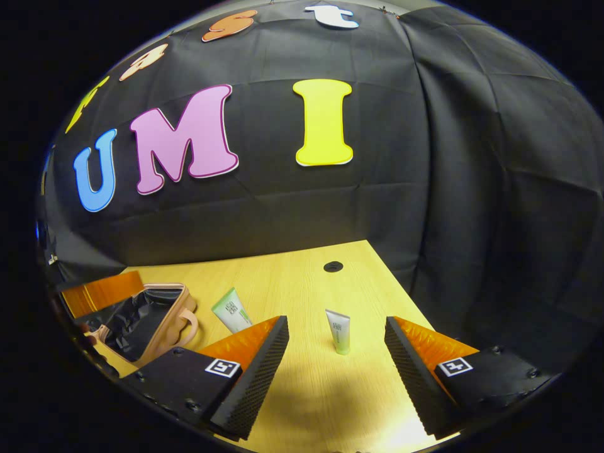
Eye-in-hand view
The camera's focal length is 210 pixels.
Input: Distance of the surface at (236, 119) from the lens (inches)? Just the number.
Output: 17.9
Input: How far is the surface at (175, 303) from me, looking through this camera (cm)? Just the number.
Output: 34.9
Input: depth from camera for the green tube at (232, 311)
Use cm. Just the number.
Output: 26.5
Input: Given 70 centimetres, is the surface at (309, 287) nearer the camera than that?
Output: Yes.
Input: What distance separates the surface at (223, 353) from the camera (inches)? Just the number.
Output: 3.4
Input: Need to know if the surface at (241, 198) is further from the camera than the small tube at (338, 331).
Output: Yes.
